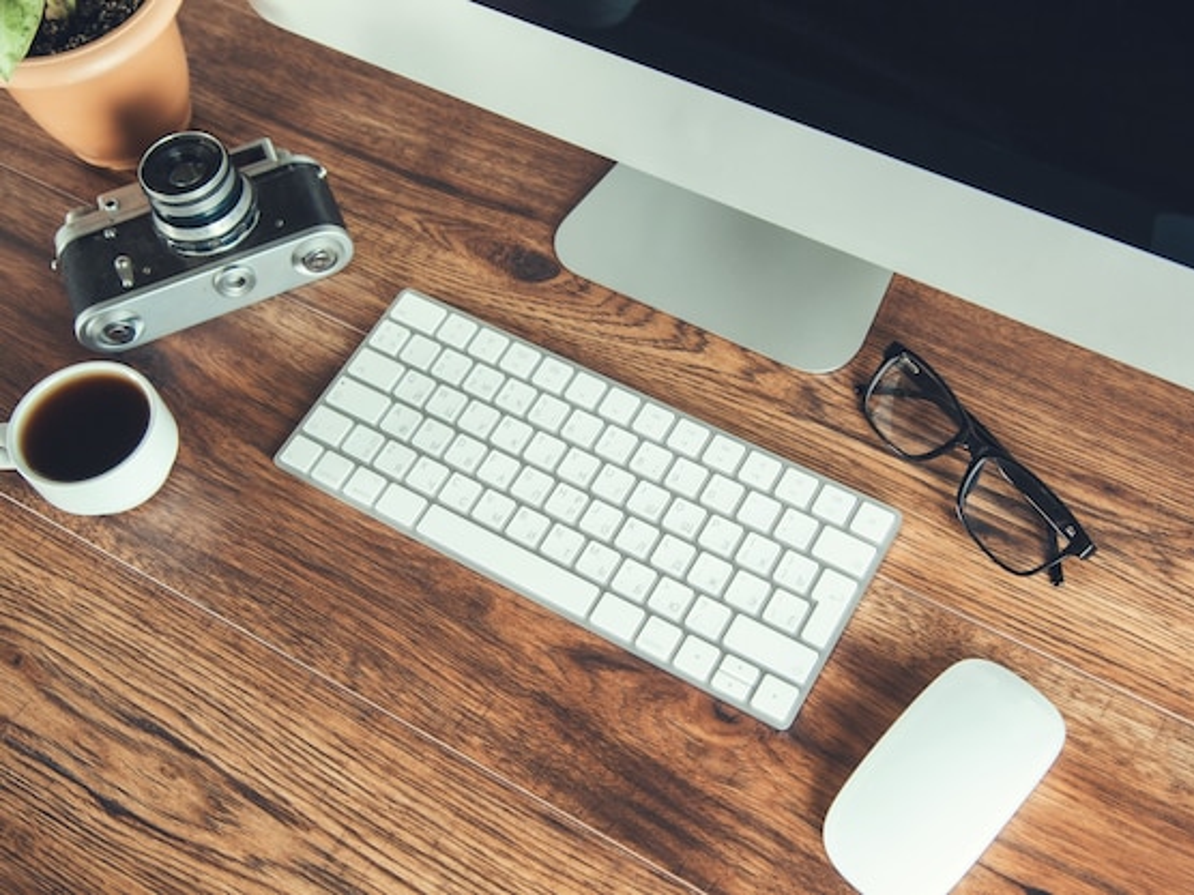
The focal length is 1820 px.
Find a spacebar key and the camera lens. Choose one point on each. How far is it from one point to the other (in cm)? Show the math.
Spacebar key: at (507, 563), depth ≈ 83.5 cm
Camera lens: at (196, 194), depth ≈ 86.2 cm
Gap in the image plane ≈ 22.9 cm
Depth gap = 86.2 - 83.5 = 2.7 cm
Straight-line distance = √(gap in the image plane² + depth gap²) = √(22.9² + 2.7²) = 23.1 cm
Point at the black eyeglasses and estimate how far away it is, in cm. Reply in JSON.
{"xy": [988, 475], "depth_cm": 86.4}
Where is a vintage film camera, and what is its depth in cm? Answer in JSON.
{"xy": [196, 239], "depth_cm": 88.2}
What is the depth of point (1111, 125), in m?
0.718
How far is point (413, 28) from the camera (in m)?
0.846
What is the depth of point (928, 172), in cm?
76.0
